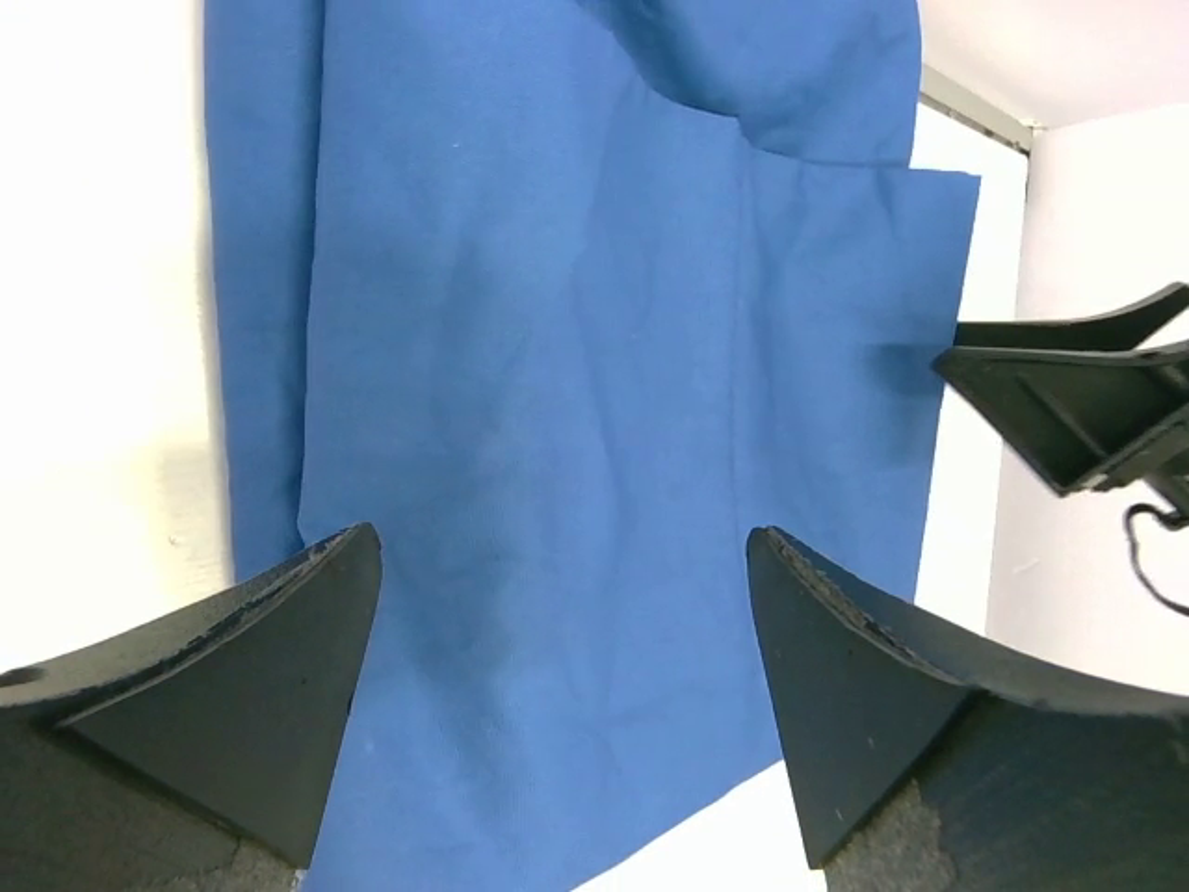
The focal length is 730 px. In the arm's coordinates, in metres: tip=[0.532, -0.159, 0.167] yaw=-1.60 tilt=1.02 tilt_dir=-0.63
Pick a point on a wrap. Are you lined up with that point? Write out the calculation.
Wrap: at (560, 411)
Where the gripper would land if lowered straight down: (364, 485)
Error right in the picture ≈ 0.053 m
Error up in the picture ≈ 0.022 m
Picture right, in the arm's axes = (cos(yaw), sin(yaw)) = (cos(-1.60), sin(-1.60)) = (-0.029, -1.000)
Picture up, in the arm's axes = (-sin(yaw), cos(yaw)) = (1.000, -0.029)
Move = error right × picture right + error up × picture up = 0.053 × (-0.029, -1.000) + 0.022 × (1.000, -0.029) = (0.020, -0.054) m
New position = tip + move = (0.532, -0.159) + (0.020, -0.054) = (0.552, -0.213) m
Length of the move = √(0.020² + (-0.054)²) = 0.058 m
Lined up (within 0.02 m)? 0.058 ≥ 0.02, so no
